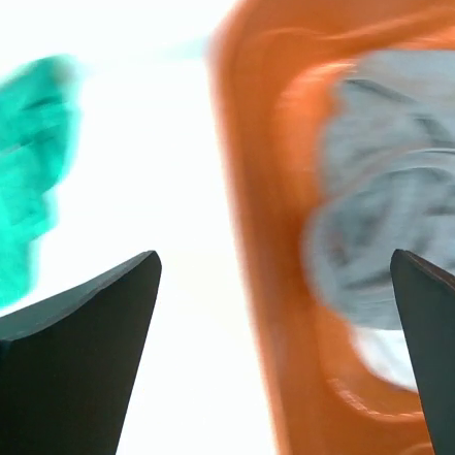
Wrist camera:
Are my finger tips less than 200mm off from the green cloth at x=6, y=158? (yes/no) No.
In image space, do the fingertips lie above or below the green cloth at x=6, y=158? Below.
